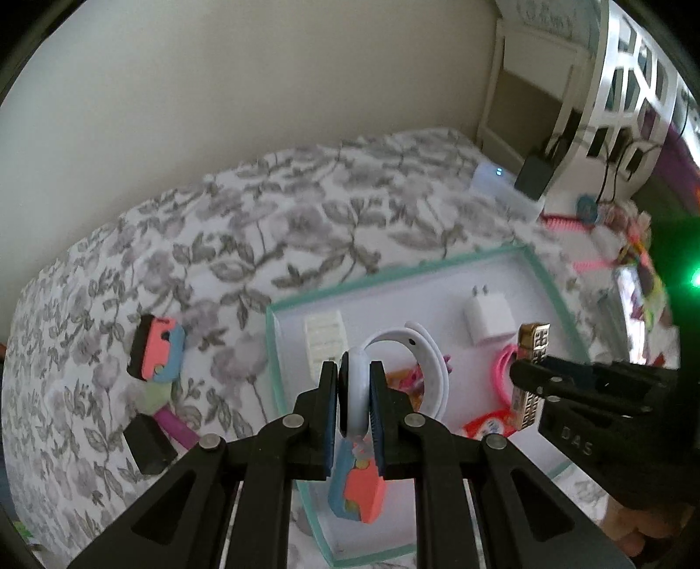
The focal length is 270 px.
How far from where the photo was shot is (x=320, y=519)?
167mm

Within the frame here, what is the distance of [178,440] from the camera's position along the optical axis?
0.193 m

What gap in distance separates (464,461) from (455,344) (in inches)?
7.26

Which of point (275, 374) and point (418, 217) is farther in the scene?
point (418, 217)

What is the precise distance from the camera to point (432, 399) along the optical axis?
5.04 inches

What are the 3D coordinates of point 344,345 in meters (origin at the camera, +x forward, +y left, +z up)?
(0.195, 0.003, -0.033)

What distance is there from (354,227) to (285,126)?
0.272m

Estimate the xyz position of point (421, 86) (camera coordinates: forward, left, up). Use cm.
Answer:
(38.3, -14.1, 41.4)

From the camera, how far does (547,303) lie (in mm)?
245

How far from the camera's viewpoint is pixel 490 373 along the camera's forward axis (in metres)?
0.221

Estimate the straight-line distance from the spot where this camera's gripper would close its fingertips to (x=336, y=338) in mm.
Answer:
68

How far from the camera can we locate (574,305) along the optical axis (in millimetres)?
251

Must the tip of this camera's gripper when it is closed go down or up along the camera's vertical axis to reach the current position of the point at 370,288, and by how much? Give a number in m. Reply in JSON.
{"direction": "up", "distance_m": 0.047}

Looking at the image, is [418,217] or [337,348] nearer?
[337,348]

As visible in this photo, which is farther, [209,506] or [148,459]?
[148,459]

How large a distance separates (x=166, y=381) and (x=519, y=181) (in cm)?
49.4

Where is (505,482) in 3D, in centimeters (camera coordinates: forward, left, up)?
(4.9, -4.1, -4.7)

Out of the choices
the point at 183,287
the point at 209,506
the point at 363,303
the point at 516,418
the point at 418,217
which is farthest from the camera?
the point at 418,217

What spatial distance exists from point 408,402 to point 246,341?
0.200 m

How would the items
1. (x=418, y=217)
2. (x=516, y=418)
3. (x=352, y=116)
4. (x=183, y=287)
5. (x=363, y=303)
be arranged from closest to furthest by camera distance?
(x=516, y=418), (x=363, y=303), (x=183, y=287), (x=418, y=217), (x=352, y=116)

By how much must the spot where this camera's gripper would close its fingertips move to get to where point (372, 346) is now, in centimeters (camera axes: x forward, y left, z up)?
(11.1, -2.1, -0.7)

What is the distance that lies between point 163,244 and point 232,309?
0.188 m

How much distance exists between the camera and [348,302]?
10.29 inches

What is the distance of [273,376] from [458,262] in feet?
0.679

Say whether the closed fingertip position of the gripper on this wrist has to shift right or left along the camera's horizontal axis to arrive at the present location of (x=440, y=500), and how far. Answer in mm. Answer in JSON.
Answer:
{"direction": "right", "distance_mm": 22}

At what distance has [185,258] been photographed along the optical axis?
305 mm

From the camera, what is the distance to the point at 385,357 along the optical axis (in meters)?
0.236
